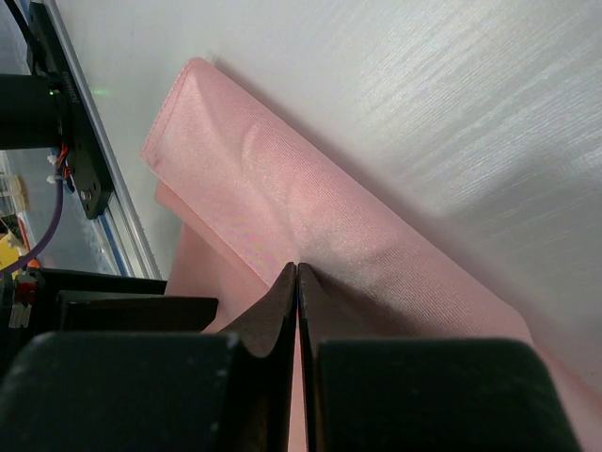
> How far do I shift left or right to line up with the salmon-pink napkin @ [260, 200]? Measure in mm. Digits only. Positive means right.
-15
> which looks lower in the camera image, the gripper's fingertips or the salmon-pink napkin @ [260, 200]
the gripper's fingertips
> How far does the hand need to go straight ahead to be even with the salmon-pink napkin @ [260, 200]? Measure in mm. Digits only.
24
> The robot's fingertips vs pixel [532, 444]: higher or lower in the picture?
higher
